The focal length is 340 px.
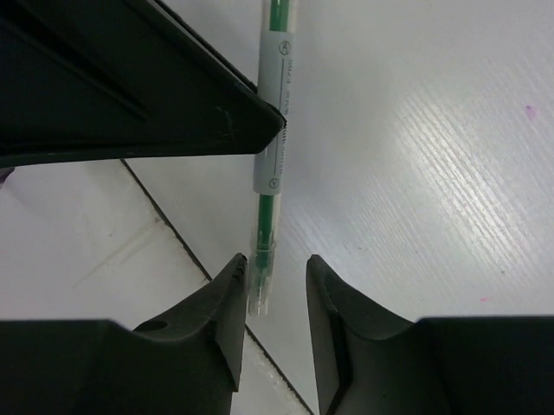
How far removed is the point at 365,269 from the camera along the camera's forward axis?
0.841 ft

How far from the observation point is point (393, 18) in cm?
20.8

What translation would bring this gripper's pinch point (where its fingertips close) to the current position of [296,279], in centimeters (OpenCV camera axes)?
(1.4, 3.3, 12.5)

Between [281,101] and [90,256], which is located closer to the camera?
[281,101]

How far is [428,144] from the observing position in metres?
0.222

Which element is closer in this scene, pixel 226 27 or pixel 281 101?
pixel 281 101

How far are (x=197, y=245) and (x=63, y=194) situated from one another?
0.140 m

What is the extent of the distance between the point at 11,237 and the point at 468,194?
422 mm

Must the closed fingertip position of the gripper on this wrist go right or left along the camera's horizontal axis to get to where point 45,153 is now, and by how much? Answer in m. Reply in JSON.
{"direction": "left", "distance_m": 0.060}

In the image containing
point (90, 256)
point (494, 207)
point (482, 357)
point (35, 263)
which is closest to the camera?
point (482, 357)

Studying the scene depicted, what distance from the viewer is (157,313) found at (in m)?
0.320

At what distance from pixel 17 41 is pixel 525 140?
24.7 cm

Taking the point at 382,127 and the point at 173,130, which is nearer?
the point at 173,130

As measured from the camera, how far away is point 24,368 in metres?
0.031

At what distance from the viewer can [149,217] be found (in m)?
0.294

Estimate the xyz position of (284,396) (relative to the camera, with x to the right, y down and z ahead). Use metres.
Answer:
(0.003, 0.169, 0.307)

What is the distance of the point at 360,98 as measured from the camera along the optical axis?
0.225m

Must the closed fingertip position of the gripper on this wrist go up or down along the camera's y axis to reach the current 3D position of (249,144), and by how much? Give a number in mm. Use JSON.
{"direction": "up", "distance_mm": 42}

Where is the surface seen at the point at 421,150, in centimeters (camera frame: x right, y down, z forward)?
(9.2, -4.0, 22.4)

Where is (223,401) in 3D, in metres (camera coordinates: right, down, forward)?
(-0.017, 0.056, 0.098)

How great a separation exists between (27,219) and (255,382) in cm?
27.4

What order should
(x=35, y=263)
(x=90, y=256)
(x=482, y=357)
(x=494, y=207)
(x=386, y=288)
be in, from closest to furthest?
1. (x=482, y=357)
2. (x=494, y=207)
3. (x=386, y=288)
4. (x=90, y=256)
5. (x=35, y=263)

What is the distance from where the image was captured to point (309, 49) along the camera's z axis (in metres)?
0.225

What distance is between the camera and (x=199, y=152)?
0.096 meters

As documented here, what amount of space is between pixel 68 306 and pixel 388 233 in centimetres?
32.9

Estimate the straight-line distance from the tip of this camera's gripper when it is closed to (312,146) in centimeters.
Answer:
11.8

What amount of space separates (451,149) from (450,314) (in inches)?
4.75
